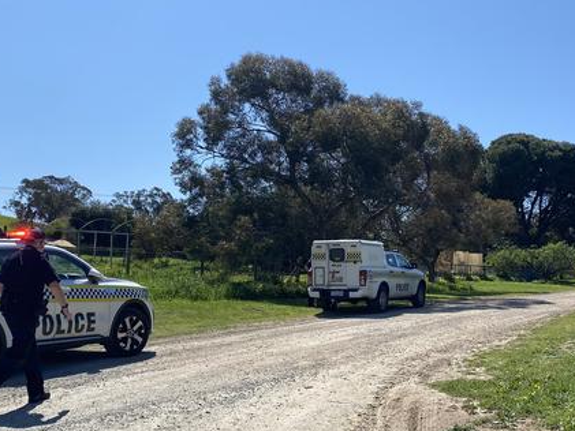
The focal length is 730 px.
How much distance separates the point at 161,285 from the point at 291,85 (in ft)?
37.3

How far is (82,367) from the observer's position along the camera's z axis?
35.9 ft

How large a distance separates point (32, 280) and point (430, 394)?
4850 mm

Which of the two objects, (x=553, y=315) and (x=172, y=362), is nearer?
(x=172, y=362)

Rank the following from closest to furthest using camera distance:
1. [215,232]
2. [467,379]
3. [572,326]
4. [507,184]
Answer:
1. [467,379]
2. [572,326]
3. [215,232]
4. [507,184]

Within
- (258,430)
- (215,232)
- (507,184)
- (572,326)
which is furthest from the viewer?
(507,184)

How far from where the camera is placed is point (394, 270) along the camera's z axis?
23.9 m

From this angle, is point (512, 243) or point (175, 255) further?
point (512, 243)

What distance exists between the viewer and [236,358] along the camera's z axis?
11928mm

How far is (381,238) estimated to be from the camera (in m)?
36.7

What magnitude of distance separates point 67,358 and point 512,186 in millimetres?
70981

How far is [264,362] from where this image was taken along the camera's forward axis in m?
11.5

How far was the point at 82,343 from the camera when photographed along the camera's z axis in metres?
11.2

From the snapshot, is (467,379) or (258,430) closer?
(258,430)

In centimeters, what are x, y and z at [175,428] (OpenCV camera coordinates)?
(-106, 203, 703)

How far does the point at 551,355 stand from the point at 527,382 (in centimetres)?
301

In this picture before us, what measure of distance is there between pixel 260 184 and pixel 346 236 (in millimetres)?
4355

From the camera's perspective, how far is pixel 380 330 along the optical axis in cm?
1675

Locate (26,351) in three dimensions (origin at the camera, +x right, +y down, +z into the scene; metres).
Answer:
(-2.75, 1.43, 7.86)

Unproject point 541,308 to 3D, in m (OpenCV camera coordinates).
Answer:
(8.96, 3.30, 25.60)

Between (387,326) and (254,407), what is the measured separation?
10089mm

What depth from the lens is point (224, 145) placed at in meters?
31.5

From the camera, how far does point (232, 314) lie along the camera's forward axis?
20585 millimetres
